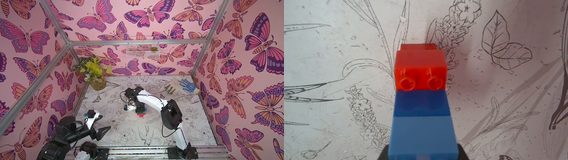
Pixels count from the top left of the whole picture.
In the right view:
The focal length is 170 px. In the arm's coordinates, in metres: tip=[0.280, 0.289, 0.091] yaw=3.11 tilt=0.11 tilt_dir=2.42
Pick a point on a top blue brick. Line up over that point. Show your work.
Top blue brick: at (423, 134)
Going straight down, the gripper lands at: (423, 155)
Gap right in the image ~ 0.000 m
Gap up in the image ~ 0.017 m
Image right, in the arm's axes = (cos(yaw), sin(yaw)) = (cos(3.11), sin(3.11)) = (-1.000, 0.032)
Image up, in the arm's axes = (-sin(yaw), cos(yaw)) = (-0.032, -1.000)
Move = gap right * image right + gap up * image up = 0.000 * (-1.000, 0.032) + 0.017 * (-0.032, -1.000) = (-0.001, -0.017) m
New position = tip + move = (0.280, 0.289) + (-0.001, -0.017) = (0.279, 0.272) m
Length of the move = sqrt((-0.001)**2 + (-0.017)**2) = 0.017 m
Already lined up (within 0.02 m)? 0.017 < 0.02, so yes
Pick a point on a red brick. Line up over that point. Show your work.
Red brick: at (420, 71)
Going straight down, the gripper lands at: (423, 155)
Gap right in the image ~ 0.001 m
Gap up in the image ~ 0.033 m
Image right, in the arm's axes = (cos(yaw), sin(yaw)) = (cos(3.11), sin(3.11)) = (-1.000, 0.032)
Image up, in the arm's axes = (-sin(yaw), cos(yaw)) = (-0.032, -1.000)
Move = gap right * image right + gap up * image up = 0.001 * (-1.000, 0.032) + 0.033 * (-0.032, -1.000) = (-0.002, -0.033) m
New position = tip + move = (0.280, 0.289) + (-0.002, -0.033) = (0.278, 0.256) m
Length of the move = sqrt((-0.002)**2 + (-0.033)**2) = 0.033 m
Already lined up (within 0.02 m)? 0.033 >= 0.02, so no
